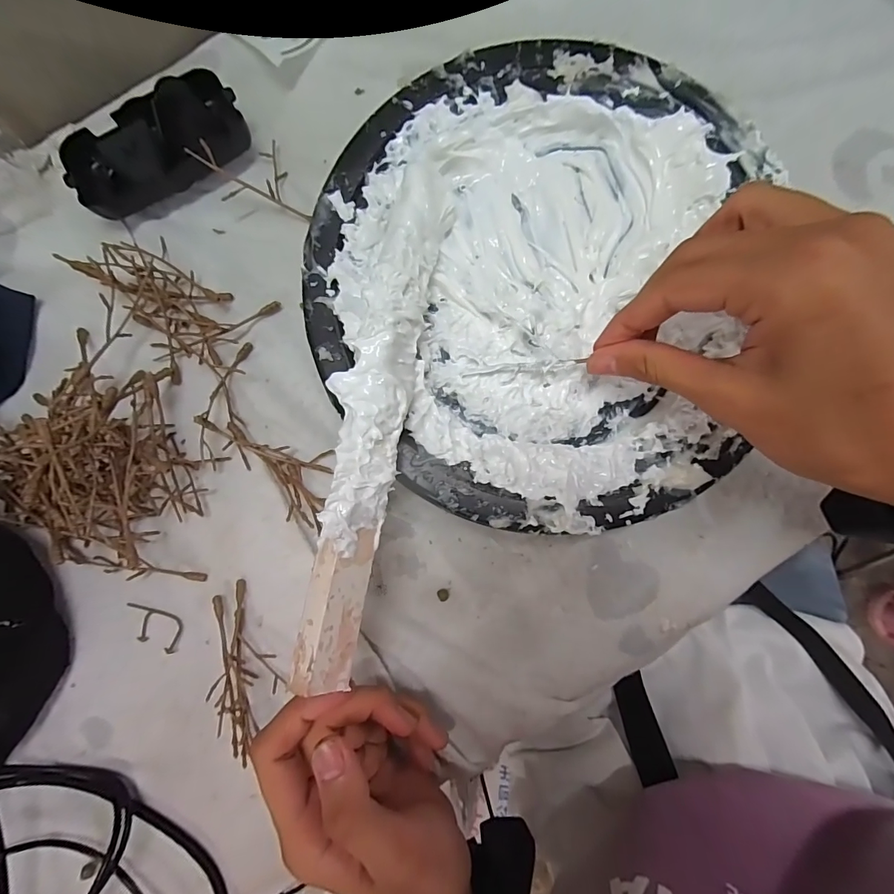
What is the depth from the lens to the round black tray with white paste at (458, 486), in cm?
24.8
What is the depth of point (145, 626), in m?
0.26
